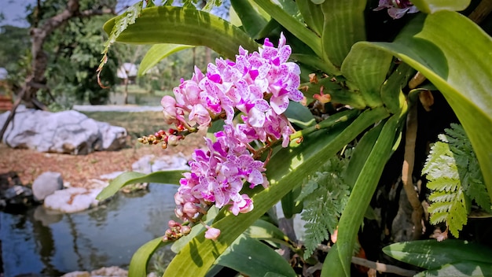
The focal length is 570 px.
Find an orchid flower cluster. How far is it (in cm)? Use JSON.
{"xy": [232, 144], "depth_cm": 64.9}
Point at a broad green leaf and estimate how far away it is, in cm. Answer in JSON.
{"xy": [184, 31], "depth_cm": 69.6}
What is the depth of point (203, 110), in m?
0.637
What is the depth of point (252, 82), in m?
0.636
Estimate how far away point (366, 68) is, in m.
0.681
